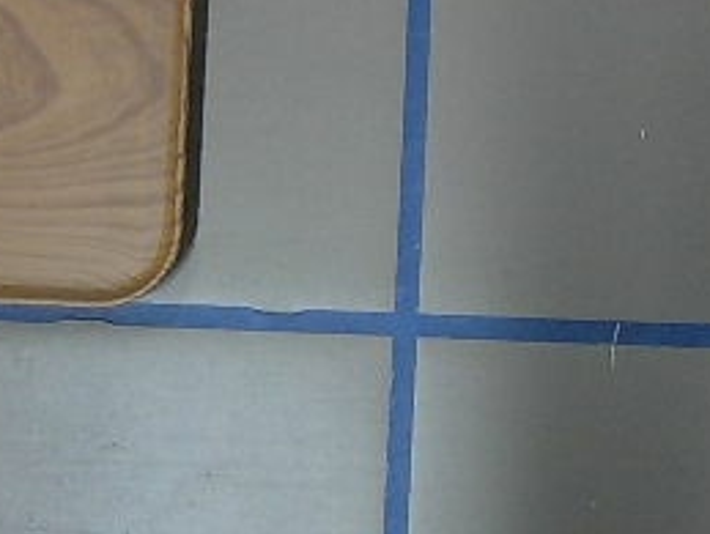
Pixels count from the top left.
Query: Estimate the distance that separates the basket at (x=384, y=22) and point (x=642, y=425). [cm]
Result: I'd need a view that shows the basket, and this one doesn't.
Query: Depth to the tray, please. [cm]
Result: 54.4 cm
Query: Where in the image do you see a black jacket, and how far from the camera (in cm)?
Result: I can't tell, because I don't see any black jacket.
